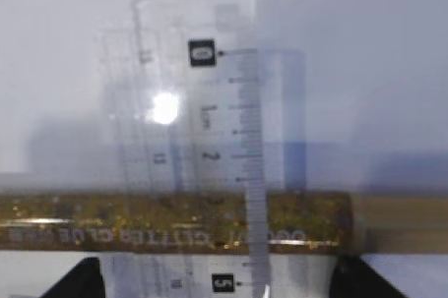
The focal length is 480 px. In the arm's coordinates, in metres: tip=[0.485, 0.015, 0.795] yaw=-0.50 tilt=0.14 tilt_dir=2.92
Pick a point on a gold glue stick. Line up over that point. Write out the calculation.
Gold glue stick: at (312, 221)
Going straight down, the gripper lands at: (214, 269)
Error right in the image ≈ 0.022 m
Error up in the image ≈ 0.021 m
Image right, in the arm's axes = (cos(yaw), sin(yaw)) = (cos(-0.50), sin(-0.50)) = (0.878, -0.479)
Image up, in the arm's axes = (-sin(yaw), cos(yaw)) = (0.479, 0.878)
Move = error right × image right + error up × image up = 0.022 × (0.878, -0.479) + 0.021 × (0.479, 0.878) = (0.029, 0.008) m
New position = tip + move = (0.485, 0.015) + (0.029, 0.008) = (0.514, 0.023) m
Distance to move = √(0.029² + 0.008²) = 0.030 m
Lined up to begin with (within 0.02 m)? 0.030 ≥ 0.02, so no
